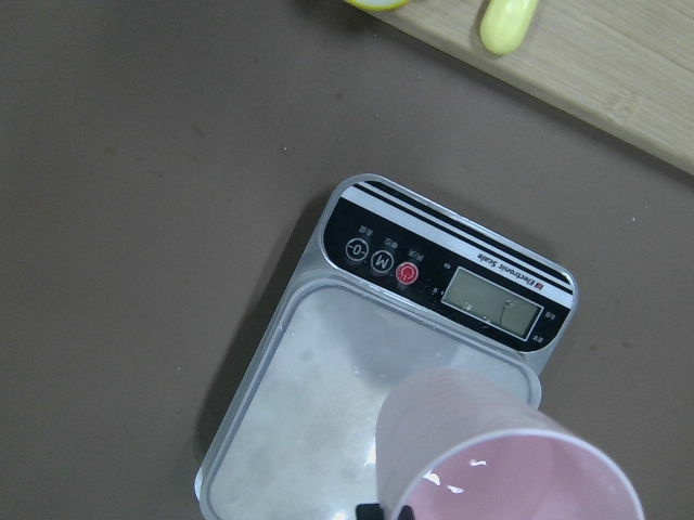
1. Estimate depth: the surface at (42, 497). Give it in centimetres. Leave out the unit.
28.8
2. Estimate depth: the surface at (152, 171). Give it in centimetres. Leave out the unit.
25.9
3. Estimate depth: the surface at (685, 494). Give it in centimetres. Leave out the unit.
33.4
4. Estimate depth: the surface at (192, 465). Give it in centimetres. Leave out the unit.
29.3
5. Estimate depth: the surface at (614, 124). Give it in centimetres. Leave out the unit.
26.4
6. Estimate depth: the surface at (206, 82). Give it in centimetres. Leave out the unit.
25.3
